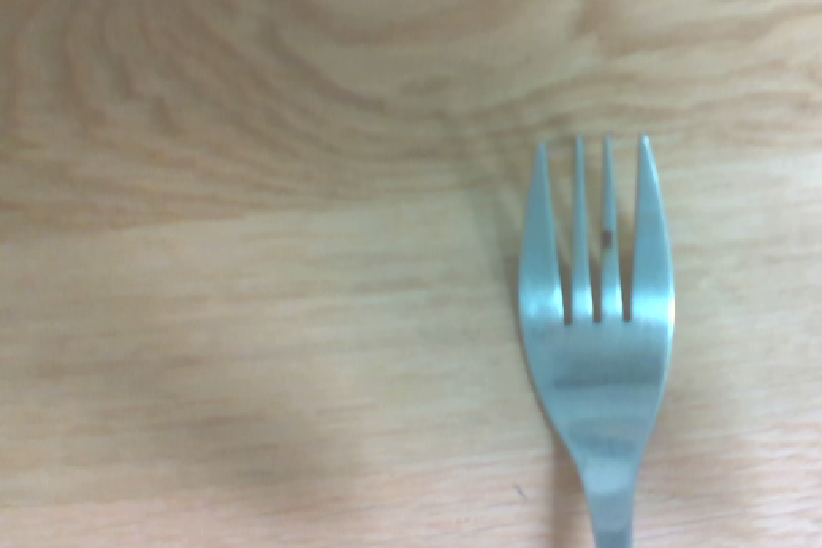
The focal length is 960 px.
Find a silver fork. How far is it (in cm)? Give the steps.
Location: (599, 371)
Edge pixels: (536, 384), (664, 384)
Size in the image = 664 - 536 = 128 px
Physical size: about 2.3 cm
Distance = focal length * physical size / size in the image = 960 * 2.3 / 128 = 17.2 cm
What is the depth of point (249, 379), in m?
0.181
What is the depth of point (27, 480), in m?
0.181
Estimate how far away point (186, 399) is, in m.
0.181
